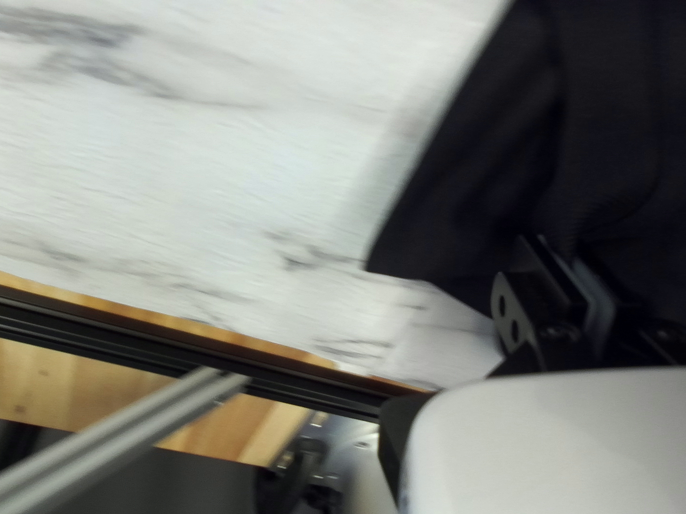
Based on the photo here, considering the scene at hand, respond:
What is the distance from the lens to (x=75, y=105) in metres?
0.20

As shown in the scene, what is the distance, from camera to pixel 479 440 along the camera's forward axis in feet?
0.23

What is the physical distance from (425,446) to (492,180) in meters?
0.15

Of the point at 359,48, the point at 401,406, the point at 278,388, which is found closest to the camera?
the point at 401,406

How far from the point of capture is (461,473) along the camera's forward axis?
0.220 ft

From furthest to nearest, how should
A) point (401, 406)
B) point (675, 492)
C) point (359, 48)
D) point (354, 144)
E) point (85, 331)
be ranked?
1. point (85, 331)
2. point (354, 144)
3. point (359, 48)
4. point (401, 406)
5. point (675, 492)

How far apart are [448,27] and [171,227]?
0.15m

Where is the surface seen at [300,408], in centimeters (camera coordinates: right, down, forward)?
(-3.1, 10.9, 36.2)

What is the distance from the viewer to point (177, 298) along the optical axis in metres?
0.27

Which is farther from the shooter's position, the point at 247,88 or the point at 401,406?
the point at 247,88

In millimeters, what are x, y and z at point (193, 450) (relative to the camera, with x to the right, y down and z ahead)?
(-122, 158, 409)

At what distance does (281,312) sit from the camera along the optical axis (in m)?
0.28

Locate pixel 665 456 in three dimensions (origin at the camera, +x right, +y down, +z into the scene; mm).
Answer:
(43, 26, 67)

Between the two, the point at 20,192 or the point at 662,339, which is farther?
the point at 20,192

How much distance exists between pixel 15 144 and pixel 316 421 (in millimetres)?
258

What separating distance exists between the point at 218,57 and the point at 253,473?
368 mm

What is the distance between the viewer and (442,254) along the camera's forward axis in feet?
0.69

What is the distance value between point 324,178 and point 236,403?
0.21 meters

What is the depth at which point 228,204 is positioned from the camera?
228 millimetres

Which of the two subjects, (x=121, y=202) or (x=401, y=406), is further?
(x=121, y=202)

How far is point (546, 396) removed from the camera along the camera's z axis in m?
0.08

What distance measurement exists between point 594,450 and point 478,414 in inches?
0.62

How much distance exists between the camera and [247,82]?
0.19m
